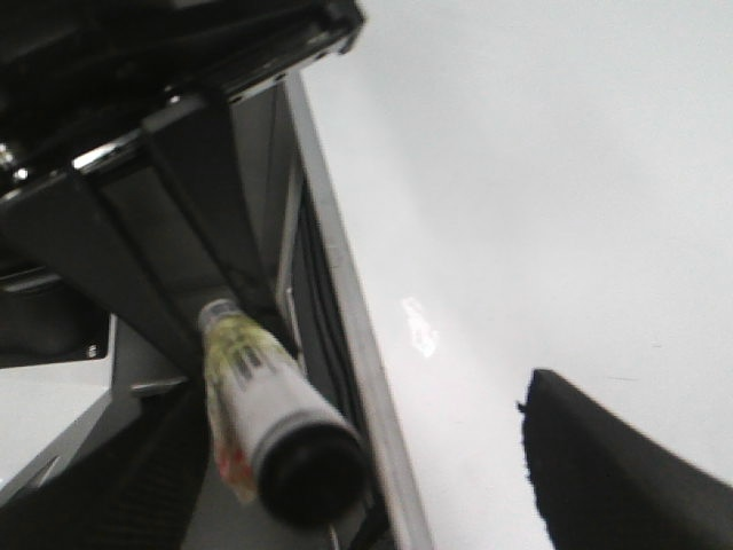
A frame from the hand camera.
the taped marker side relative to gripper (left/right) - Left
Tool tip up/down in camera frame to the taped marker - Up
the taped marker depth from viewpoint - 88 mm
